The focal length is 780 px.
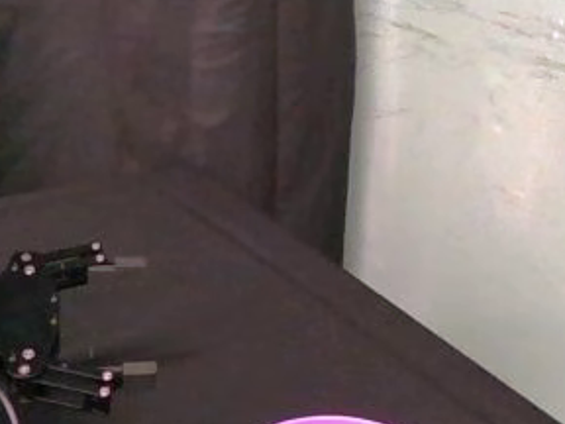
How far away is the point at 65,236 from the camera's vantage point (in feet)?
2.498

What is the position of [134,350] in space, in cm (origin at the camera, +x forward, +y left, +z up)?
(59.0, 11.4, -10.7)

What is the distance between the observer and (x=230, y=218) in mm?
815

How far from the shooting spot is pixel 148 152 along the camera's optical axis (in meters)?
0.936

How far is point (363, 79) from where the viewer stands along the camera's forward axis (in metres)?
1.101

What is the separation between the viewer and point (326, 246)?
1092 mm

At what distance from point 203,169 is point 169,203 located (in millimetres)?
119

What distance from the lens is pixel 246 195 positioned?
0.989m

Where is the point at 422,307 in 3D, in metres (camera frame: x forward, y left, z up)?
(1.080, -0.196, -0.134)

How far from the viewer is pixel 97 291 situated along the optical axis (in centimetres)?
66.9

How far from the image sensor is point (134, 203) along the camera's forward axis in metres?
0.838

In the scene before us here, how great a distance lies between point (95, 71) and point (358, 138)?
1.384 ft

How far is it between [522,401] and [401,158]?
558 mm

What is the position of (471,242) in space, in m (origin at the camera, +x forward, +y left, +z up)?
(0.971, -0.237, -0.039)

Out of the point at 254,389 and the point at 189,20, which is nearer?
the point at 254,389

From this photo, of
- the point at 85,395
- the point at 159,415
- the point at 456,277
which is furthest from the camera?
the point at 456,277

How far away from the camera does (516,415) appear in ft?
1.748

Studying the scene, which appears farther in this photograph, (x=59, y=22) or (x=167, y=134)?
(x=167, y=134)

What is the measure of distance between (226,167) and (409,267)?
30.7cm

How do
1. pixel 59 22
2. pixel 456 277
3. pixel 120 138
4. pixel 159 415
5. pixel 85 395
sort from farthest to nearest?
1. pixel 456 277
2. pixel 120 138
3. pixel 59 22
4. pixel 159 415
5. pixel 85 395

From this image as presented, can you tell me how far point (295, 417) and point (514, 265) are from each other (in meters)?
0.475

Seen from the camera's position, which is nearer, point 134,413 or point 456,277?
point 134,413

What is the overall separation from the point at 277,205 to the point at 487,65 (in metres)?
0.309
